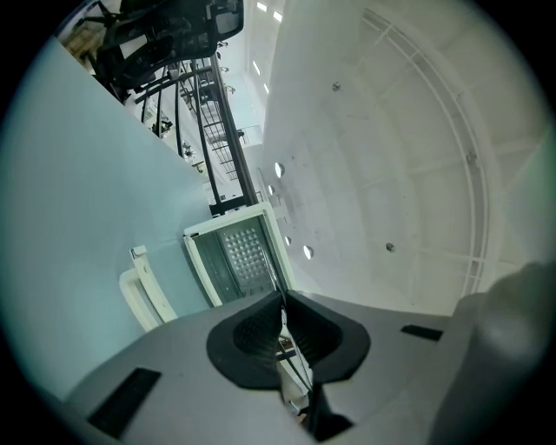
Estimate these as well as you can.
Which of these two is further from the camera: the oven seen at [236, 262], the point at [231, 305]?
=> The oven seen at [236, 262].
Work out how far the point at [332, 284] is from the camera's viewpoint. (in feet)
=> Approx. 12.6 ft.
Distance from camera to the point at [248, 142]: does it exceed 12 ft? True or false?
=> True.
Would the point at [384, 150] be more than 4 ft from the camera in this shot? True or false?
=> True.
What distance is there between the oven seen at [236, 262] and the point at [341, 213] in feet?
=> Approx. 12.0 ft.
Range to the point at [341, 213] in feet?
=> Approx. 11.8 ft.
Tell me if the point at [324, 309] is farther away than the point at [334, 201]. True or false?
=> False.
